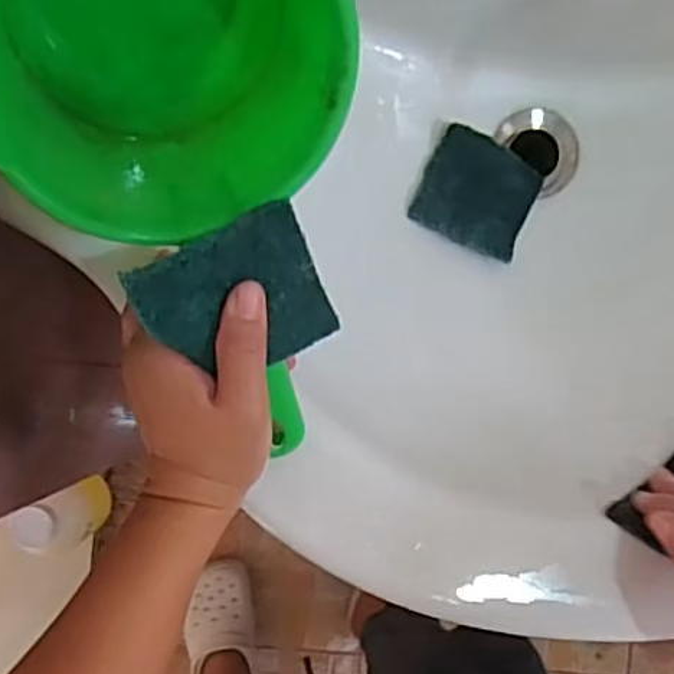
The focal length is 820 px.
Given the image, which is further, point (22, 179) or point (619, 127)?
point (619, 127)

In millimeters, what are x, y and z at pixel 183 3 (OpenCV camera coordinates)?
(-73, -157, 401)

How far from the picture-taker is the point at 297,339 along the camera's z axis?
35.8 centimetres

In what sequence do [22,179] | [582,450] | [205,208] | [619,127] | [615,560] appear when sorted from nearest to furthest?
[22,179]
[205,208]
[615,560]
[582,450]
[619,127]

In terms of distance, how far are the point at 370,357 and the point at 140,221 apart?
21.0 centimetres

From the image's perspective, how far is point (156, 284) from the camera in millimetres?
317

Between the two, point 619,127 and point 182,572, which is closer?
point 182,572

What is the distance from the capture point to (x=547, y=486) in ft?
1.507

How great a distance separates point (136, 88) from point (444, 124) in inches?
9.17

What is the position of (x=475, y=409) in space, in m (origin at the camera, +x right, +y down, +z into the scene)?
(0.084, 0.045, 0.501)

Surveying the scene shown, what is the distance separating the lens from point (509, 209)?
1.833 ft

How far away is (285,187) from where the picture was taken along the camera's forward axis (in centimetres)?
33.0

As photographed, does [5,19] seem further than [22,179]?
Yes

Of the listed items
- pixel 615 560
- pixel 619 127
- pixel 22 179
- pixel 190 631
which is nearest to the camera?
pixel 22 179

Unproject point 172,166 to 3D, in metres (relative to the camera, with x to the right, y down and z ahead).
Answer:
(-0.072, -0.074, 0.363)

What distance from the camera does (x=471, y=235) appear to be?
1.803ft

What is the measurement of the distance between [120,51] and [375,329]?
0.218 metres

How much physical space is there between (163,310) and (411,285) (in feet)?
0.793

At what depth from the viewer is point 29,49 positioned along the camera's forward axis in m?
0.368

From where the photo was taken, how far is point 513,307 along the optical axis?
0.544m

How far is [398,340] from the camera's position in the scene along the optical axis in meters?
0.520

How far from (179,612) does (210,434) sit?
7.9 centimetres

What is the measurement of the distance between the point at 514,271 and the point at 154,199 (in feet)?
0.935
